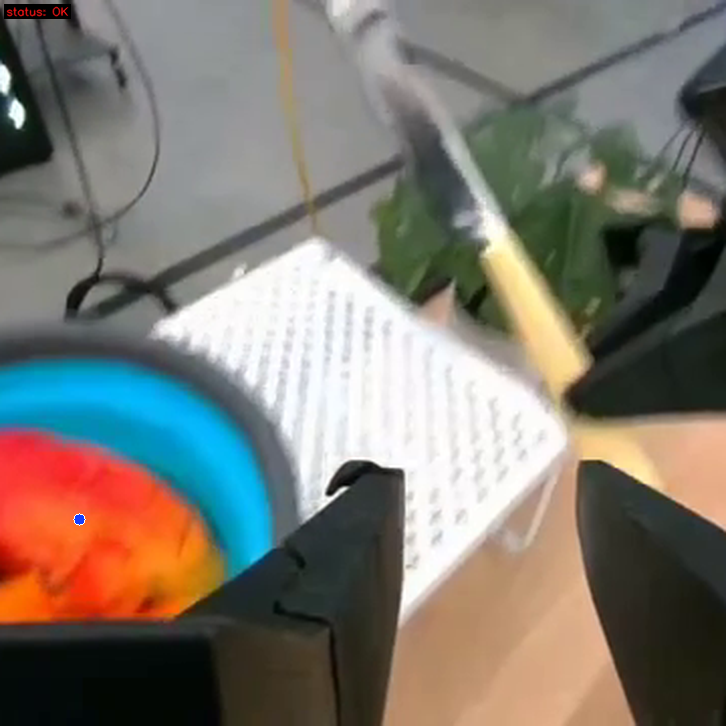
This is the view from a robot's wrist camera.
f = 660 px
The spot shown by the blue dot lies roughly 0.181 m from the fingertips.
